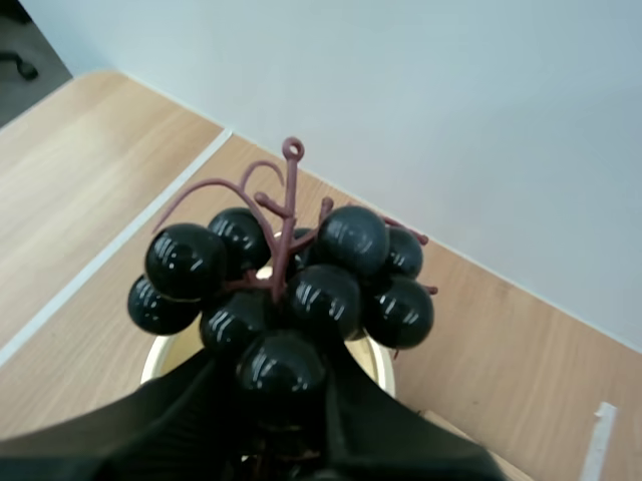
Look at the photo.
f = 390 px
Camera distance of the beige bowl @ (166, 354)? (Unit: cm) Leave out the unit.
25.8
